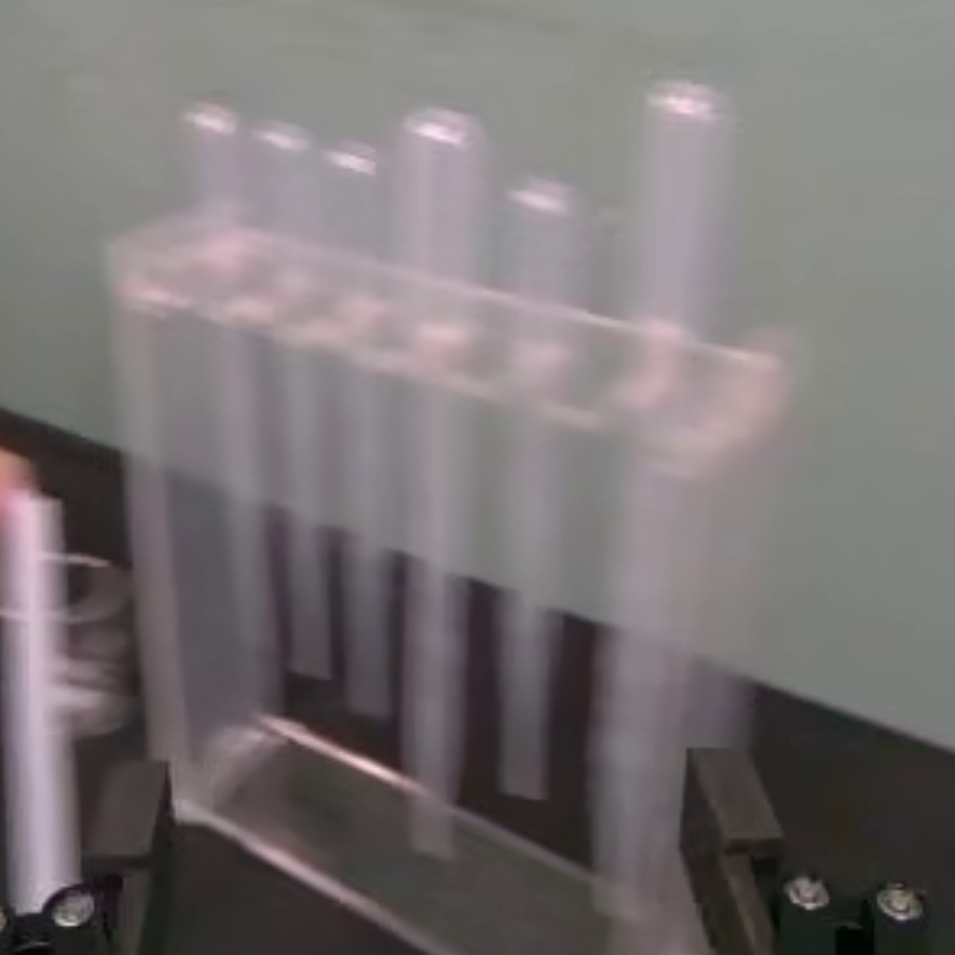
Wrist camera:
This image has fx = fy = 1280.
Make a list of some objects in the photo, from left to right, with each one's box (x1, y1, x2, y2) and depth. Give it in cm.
clear glass beaker: [58, 554, 136, 738]; 42.1 cm
white plastic stick: [185, 107, 282, 712]; 30.0 cm
white plastic stick: [256, 123, 333, 680]; 28.9 cm
white plastic stick: [327, 146, 392, 719]; 27.6 cm
white plastic stick: [398, 110, 486, 855]; 25.4 cm
white plastic stick: [502, 178, 583, 800]; 24.6 cm
white plastic stick: [592, 84, 725, 903]; 29.4 cm

